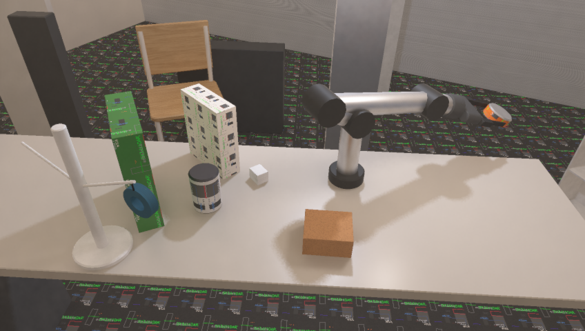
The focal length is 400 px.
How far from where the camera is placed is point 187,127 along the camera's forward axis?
1169 millimetres

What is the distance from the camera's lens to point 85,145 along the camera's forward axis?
1.250 metres

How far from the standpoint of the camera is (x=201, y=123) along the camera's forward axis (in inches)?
42.94

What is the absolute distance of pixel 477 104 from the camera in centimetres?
128.6

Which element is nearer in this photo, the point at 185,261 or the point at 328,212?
the point at 185,261

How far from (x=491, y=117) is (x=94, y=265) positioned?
1.180 meters

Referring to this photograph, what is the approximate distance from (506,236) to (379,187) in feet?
1.087

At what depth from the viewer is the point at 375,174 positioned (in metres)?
1.163

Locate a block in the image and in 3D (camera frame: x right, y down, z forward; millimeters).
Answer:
(259, 174), at (-91, 25, 1095)

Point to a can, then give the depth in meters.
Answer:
(205, 187), 0.965 meters

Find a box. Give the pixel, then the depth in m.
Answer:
(132, 150), 0.832 m

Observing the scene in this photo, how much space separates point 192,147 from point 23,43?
104.8cm

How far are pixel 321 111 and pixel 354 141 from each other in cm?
16.5

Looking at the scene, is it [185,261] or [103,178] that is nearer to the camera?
[185,261]

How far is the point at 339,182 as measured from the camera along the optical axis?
1096mm

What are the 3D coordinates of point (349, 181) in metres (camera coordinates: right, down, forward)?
(0.154, 0.044, 1.087)

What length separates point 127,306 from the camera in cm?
182.4

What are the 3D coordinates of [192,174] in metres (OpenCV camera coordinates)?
(-0.241, 0.021, 0.969)

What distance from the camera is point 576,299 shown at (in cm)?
83.9
